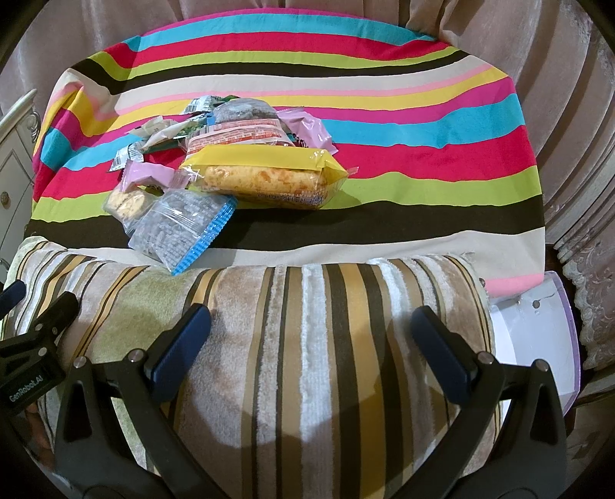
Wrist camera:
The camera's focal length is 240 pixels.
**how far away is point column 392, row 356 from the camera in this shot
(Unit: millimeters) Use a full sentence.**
In this image, the depth of point column 392, row 356 is roughly 100 mm.

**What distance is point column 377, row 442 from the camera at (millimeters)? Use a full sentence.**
From the lens, point column 377, row 442 is about 72 mm away.

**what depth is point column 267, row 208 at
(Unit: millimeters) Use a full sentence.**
Relative to the camera, point column 267, row 208 sits at a depth of 215 mm.

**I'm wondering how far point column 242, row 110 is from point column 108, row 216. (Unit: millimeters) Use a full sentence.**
The distance separating point column 108, row 216 and point column 242, row 110 is roughly 204 mm.

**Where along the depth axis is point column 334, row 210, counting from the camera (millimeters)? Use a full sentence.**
Seen from the camera, point column 334, row 210 lies at a depth of 217 mm.

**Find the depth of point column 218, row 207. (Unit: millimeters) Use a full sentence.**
Measured from the camera, point column 218, row 207 is 177 mm away.

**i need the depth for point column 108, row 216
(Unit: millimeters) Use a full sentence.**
The picture puts point column 108, row 216 at a depth of 201 mm.

